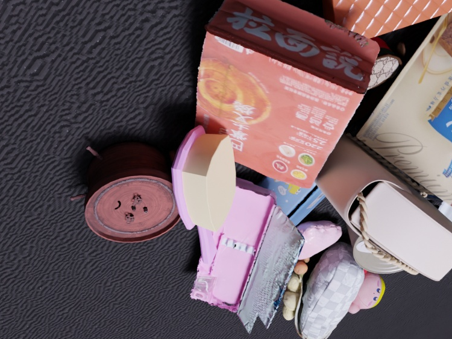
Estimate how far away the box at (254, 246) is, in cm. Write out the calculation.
Opposite edges: (269, 190), (222, 308)
Actual span across the line of sight ≈ 18.6 cm
Span in pixels = √((269 − 222)² + (308 − 190)²) = 127 px
Focal length ≈ 550 px
Distance from the camera = focal length × actual span ÷ span in pixels = 550 × 18.6 ÷ 127 = 80.6 cm
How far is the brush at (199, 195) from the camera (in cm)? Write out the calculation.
Opposite edges: (196, 126), (210, 264)
Actual span across the line of sight ≈ 17.5 cm
Span in pixels = √((210 − 196)² + (264 − 126)²) = 139 px
Distance from the camera = focal length × actual span ÷ span in pixels = 550 × 17.5 ÷ 139 = 69.2 cm
